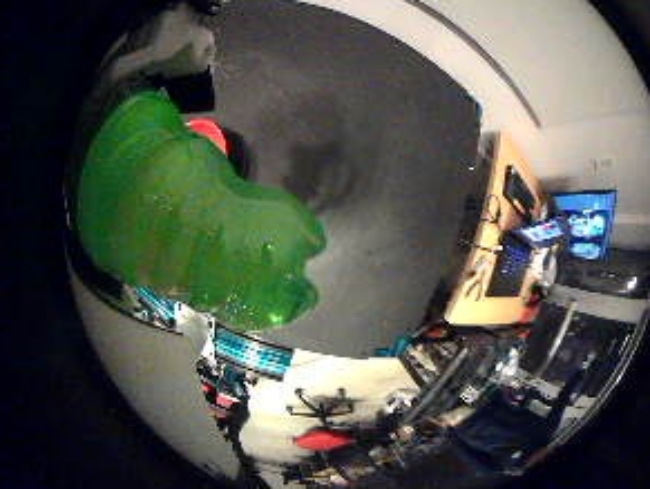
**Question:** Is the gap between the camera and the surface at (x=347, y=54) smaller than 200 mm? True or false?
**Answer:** False

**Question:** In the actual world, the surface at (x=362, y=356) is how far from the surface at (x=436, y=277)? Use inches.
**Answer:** It comes to 10 in.

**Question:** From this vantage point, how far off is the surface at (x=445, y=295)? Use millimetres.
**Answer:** Depth: 997 mm.

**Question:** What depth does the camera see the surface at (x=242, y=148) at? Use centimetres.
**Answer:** Roughly 29 cm.

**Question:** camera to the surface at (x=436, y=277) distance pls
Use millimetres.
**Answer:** Its depth is about 364 mm.

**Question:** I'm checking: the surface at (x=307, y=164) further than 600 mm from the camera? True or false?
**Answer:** False

